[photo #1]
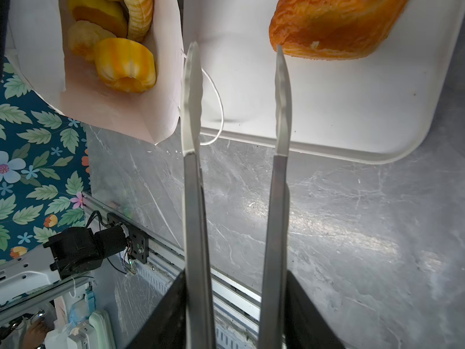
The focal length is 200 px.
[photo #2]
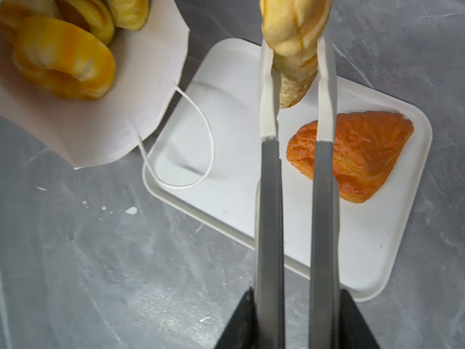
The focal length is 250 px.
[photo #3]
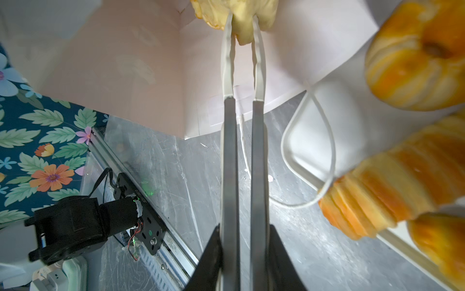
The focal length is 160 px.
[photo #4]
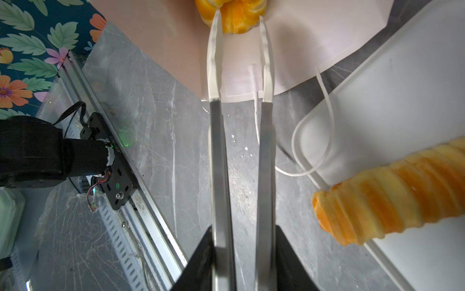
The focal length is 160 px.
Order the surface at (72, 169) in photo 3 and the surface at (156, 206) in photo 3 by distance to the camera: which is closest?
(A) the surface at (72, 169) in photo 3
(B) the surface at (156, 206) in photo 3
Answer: (B) the surface at (156, 206) in photo 3
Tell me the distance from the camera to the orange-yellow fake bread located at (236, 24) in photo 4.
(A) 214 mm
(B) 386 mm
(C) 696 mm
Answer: (A) 214 mm
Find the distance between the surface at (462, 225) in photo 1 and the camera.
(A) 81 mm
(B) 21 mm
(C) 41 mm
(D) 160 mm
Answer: (D) 160 mm
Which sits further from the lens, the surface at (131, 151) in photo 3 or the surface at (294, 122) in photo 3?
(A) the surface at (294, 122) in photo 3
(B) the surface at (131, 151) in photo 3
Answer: (B) the surface at (131, 151) in photo 3
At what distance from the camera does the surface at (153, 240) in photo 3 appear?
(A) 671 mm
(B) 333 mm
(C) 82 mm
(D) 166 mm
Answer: (B) 333 mm
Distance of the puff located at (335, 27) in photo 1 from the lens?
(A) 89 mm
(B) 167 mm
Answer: (B) 167 mm
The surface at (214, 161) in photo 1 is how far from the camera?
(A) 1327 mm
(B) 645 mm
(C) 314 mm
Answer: (C) 314 mm
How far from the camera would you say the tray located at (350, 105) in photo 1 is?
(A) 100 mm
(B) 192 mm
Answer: (B) 192 mm
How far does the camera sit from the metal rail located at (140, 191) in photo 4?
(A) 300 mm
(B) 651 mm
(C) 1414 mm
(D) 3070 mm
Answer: (A) 300 mm
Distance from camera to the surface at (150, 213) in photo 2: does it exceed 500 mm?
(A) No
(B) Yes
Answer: (A) No
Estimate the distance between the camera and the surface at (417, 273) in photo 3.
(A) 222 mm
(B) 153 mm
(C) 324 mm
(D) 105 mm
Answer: (B) 153 mm
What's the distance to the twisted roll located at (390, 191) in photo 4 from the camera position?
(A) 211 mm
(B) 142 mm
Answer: (B) 142 mm
